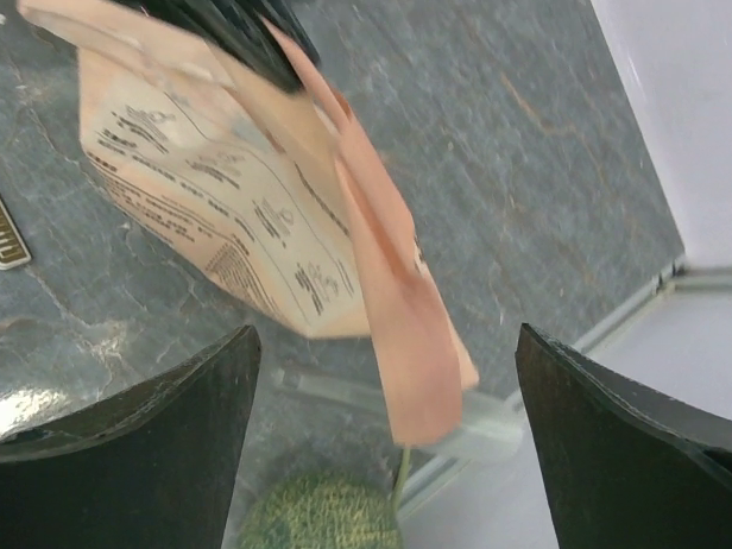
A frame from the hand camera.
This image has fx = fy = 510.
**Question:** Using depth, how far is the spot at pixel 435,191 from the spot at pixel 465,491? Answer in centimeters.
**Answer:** Looks like 29.1 centimeters.

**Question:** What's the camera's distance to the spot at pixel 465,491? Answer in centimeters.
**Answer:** 48.9 centimeters, roughly.

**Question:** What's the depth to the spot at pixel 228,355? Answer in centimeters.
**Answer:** 12.5 centimeters from the camera.

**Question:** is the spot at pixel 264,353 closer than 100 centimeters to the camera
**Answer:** yes

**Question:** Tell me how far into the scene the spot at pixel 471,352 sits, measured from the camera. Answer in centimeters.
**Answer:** It's about 49.6 centimeters away.

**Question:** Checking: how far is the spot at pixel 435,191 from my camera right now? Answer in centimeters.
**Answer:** About 48.7 centimeters.

